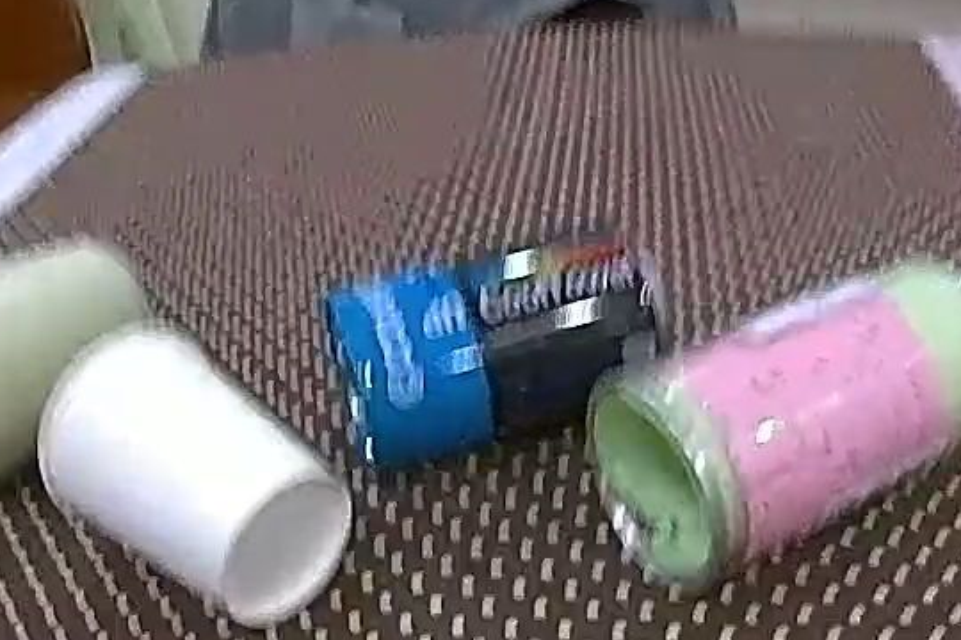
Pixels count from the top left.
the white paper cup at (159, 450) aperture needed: 5.9 cm
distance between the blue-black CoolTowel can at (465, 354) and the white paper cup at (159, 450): 10.2 cm
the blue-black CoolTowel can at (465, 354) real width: 6.1 cm
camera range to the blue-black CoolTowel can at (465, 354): 35.3 cm
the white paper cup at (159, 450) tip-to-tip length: 10.7 cm
